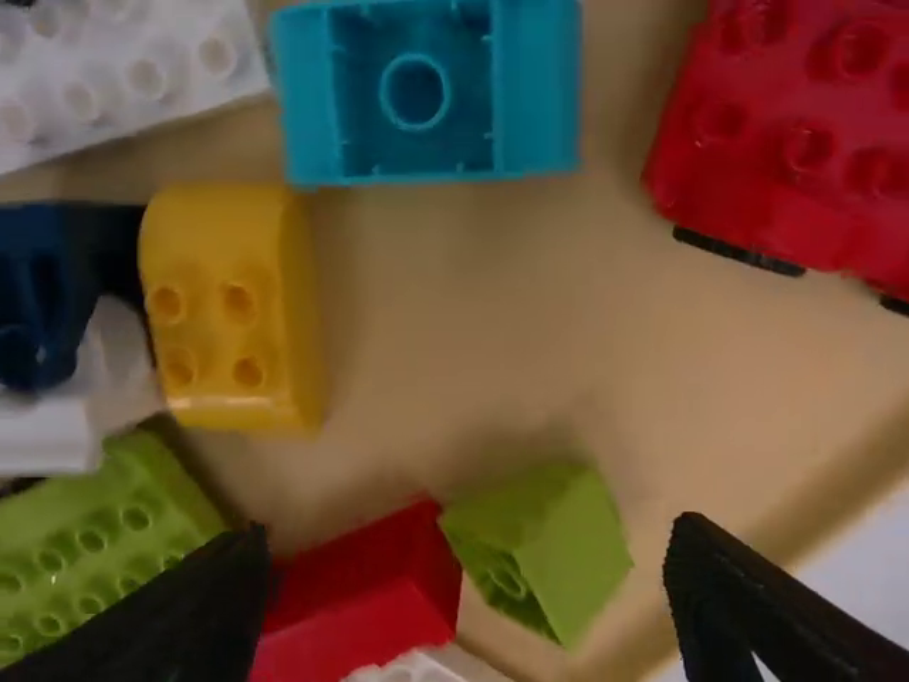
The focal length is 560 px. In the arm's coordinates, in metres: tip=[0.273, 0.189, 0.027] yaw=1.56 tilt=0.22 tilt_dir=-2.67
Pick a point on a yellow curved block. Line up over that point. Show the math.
Yellow curved block: pixel (235, 304)
Spot straight below the gripper: (490, 424)
Offset right in the picture ≈ -0.055 m
Offset up in the picture ≈ 0.035 m
Picture right, in the arm's axes = (cos(yaw), sin(yaw)) = (cos(1.56), sin(1.56)) = (0.011, 1.000)
Picture up, in the arm's axes = (-sin(yaw), cos(yaw)) = (-1.000, 0.011)
Move = offset right · picture right + offset up · picture up = -0.055 · (0.011, 1.000) + 0.035 · (-1.000, 0.011) = (-0.036, -0.055) m
New position = tip + move = (0.273, 0.189) + (-0.036, -0.055) = (0.237, 0.134) m
Distance to move = √((-0.036)² + (-0.055)²) = 0.066 m
Lined up to begin with (within 0.02 m)? 0.066 ≥ 0.02, so no
